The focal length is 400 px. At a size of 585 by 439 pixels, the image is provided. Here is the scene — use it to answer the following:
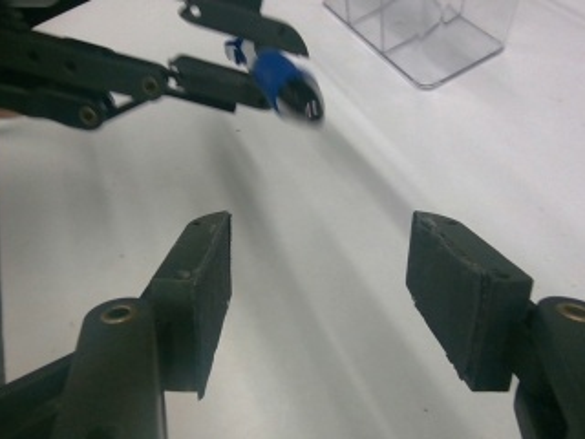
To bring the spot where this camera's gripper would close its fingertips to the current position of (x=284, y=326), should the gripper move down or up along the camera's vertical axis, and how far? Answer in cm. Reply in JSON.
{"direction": "down", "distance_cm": 4.1}

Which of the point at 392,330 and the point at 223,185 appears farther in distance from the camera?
the point at 223,185

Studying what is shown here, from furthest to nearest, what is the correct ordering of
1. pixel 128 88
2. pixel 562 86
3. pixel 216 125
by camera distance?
pixel 216 125 → pixel 562 86 → pixel 128 88

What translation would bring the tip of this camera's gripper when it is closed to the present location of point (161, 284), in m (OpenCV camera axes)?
(-0.029, 0.005, -0.045)

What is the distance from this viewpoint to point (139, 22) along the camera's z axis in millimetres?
340

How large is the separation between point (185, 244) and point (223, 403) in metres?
0.11

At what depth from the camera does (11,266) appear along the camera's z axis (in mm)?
230

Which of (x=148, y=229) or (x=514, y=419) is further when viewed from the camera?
(x=148, y=229)

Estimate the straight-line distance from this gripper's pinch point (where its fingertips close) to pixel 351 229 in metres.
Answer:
0.09

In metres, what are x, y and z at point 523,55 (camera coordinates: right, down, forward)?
(0.132, -0.094, 0.228)

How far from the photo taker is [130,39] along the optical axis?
330 mm

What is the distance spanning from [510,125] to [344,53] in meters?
0.11

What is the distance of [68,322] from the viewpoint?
20.2 centimetres

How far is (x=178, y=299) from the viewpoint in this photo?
0.07m

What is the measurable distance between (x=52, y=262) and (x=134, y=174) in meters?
0.07

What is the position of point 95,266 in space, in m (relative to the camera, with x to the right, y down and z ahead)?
(-0.108, 0.026, 0.216)

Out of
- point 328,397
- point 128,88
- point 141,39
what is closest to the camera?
point 128,88

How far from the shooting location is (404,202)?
0.644ft

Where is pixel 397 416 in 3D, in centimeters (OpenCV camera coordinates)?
(3.9, 7.4, 15.0)

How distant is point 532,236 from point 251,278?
127 mm

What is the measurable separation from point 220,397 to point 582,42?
0.872ft

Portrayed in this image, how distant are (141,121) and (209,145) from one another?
0.06 metres

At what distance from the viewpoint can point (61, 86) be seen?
0.403 feet

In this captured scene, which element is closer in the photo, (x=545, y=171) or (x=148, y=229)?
(x=545, y=171)

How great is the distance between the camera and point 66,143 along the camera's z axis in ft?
0.91

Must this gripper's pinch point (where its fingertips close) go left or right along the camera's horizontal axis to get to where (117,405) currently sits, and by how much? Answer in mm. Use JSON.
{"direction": "left", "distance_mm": 29}

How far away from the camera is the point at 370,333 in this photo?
0.17 meters
